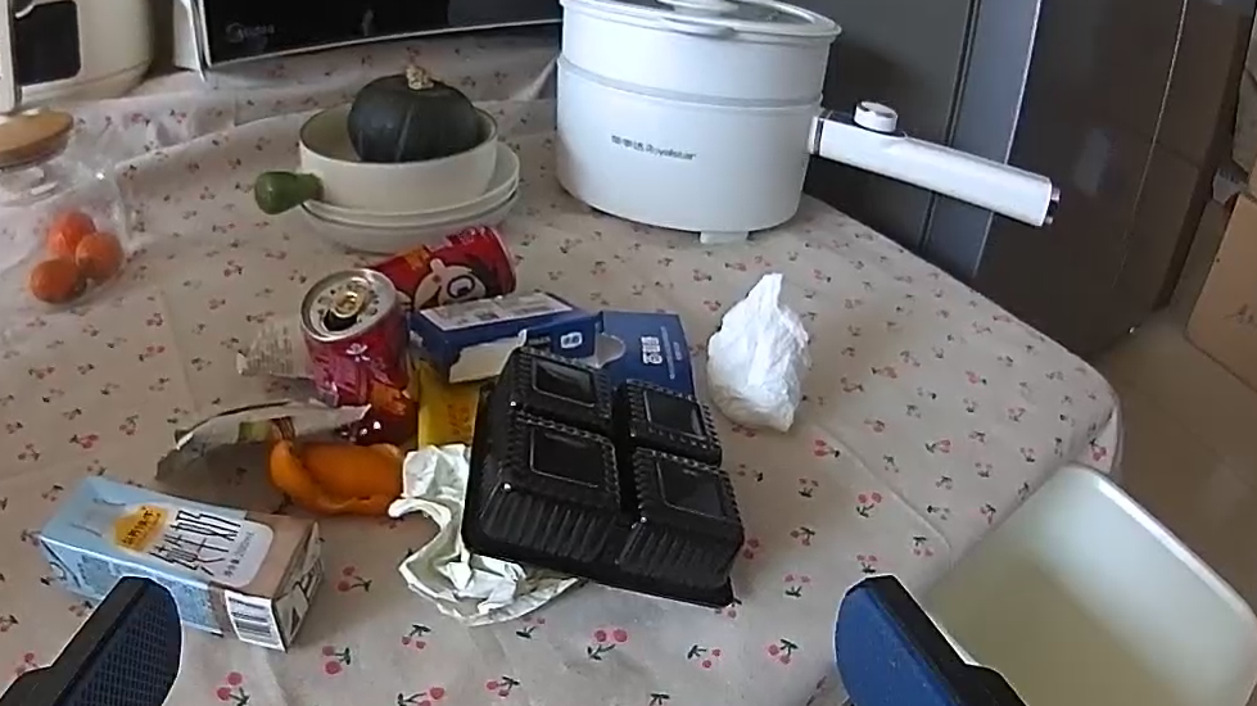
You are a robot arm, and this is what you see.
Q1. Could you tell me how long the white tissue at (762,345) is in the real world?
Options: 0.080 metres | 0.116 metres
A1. 0.080 metres

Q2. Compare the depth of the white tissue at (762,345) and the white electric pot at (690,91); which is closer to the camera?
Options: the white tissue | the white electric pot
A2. the white tissue

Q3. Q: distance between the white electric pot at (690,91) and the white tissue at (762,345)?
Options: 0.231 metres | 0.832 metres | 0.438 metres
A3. 0.231 metres

